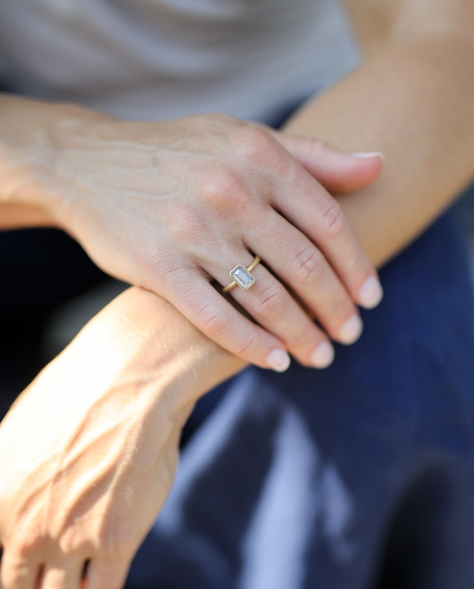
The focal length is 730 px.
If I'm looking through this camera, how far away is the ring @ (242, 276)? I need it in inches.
Close to 11.4 in.

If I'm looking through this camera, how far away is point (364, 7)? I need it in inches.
Close to 14.9 in.

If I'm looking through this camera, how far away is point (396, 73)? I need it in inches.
Close to 13.7 in.

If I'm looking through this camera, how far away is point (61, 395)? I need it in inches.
Close to 11.4 in.

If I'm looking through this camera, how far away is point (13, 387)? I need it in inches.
Close to 16.2 in.

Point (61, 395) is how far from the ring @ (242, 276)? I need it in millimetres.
It comes to 87 mm.

